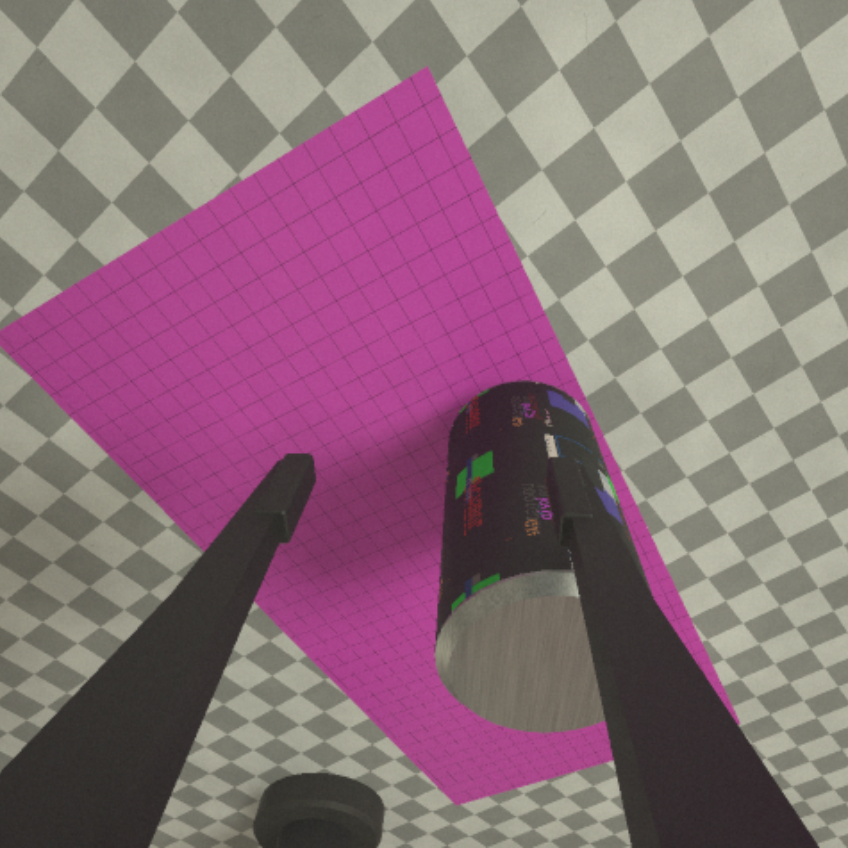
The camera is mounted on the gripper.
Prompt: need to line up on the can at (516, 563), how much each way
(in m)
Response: 0.023 m to the right and 0.021 m down, roughly.

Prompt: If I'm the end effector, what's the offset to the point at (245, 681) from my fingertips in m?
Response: Shift 0.127 m to the left, 0.219 m down and 0.108 m forward.

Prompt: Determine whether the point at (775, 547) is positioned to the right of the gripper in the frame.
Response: yes

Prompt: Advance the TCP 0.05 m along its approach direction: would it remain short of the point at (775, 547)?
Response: yes

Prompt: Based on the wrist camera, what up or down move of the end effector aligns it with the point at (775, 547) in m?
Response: About 0.113 m down.

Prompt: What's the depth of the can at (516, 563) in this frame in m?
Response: The can at (516, 563) sits about 0.154 m away.

